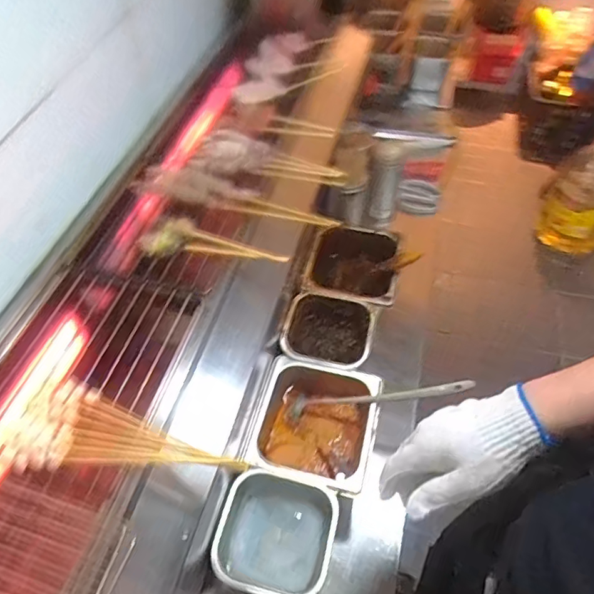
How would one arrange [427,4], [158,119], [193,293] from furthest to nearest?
[427,4]
[158,119]
[193,293]

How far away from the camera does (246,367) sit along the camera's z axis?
695 mm

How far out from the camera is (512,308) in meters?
1.767

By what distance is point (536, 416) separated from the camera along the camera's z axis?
419 millimetres

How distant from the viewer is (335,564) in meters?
0.635

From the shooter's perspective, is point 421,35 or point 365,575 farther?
point 421,35

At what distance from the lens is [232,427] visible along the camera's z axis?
64.7 cm

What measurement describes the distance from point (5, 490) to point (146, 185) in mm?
430

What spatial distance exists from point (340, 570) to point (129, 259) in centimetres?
48.2

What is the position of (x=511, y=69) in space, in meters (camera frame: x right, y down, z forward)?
(0.998, -1.059, 2.314)

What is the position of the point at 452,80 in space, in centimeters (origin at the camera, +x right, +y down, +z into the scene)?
(73.2, -102.1, 234.3)

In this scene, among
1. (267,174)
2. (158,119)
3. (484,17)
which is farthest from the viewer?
(484,17)

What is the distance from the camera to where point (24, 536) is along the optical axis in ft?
1.440

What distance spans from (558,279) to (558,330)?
0.618 feet

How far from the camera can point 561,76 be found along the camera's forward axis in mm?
2062

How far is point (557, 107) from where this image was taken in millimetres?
2110

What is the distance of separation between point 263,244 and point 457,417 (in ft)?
1.268

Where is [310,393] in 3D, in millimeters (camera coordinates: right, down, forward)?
(20, 139, 720)

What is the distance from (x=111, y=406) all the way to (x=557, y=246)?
1.838 m

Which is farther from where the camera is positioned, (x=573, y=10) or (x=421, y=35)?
(x=573, y=10)

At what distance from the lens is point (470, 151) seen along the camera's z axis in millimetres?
2075

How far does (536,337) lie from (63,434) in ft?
5.394

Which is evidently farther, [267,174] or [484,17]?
[484,17]
